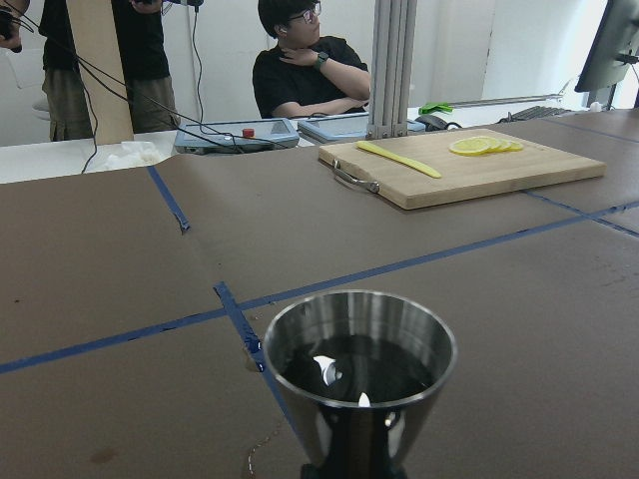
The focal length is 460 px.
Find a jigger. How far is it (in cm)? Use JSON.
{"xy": [391, 371], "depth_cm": 20.1}
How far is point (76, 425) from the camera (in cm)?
24.8
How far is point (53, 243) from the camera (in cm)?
44.4
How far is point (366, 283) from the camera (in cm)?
38.0
